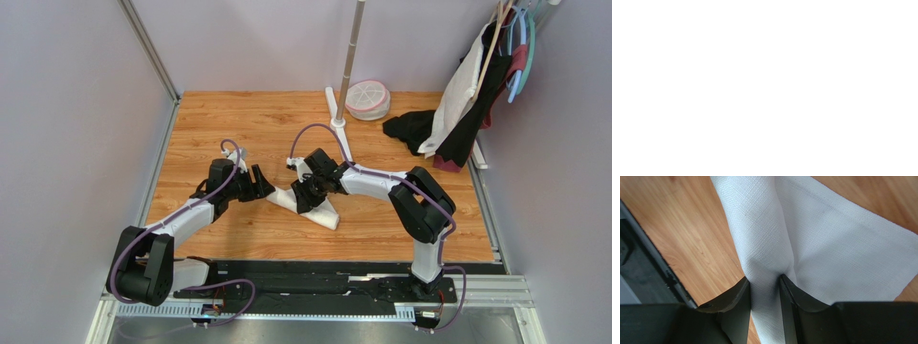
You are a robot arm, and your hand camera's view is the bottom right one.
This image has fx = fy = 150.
- Say how far the tool tip is from the dark base rail at (x=641, y=263). Reply in plain English.
- Around 26.1 cm, I'd say.
- How far does the TCP still need to travel forward to reach the level of the napkin at (x=829, y=246)? Reply in plain English.
- 1.0 cm.
- For alignment with the napkin at (x=829, y=246), would you move the gripper left or right? Reply in plain English.
- Right, no doubt.
